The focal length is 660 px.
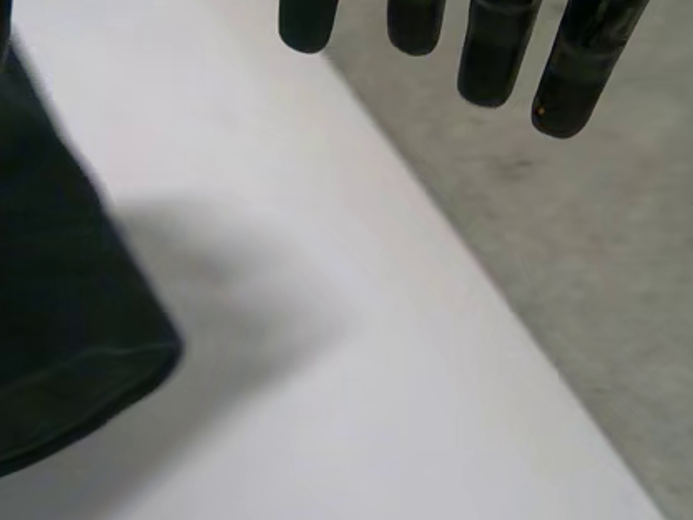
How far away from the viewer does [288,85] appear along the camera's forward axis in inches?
19.85

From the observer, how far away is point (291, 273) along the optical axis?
0.391 m

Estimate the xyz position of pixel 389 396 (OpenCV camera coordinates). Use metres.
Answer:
(0.025, 0.081, 0.389)

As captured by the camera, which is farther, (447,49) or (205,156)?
(447,49)

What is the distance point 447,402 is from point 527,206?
0.663ft

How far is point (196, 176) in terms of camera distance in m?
0.381

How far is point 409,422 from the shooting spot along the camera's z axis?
389 millimetres

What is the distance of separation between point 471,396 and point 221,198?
0.700 ft

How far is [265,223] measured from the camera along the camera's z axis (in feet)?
1.313

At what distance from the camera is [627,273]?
53.1 centimetres

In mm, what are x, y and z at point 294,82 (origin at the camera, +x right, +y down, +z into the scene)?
(-41, -139, 517)

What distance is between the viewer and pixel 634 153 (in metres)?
0.516

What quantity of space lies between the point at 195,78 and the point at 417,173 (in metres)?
0.229

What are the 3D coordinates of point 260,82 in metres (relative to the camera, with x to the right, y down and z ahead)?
(-0.063, -0.130, 0.478)

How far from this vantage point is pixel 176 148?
381 mm

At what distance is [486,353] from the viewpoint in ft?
1.615

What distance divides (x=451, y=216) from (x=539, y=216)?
72 mm

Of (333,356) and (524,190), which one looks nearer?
(333,356)

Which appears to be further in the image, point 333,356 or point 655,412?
point 655,412

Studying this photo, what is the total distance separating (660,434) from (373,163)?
31.6 cm

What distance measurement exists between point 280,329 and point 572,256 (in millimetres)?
289
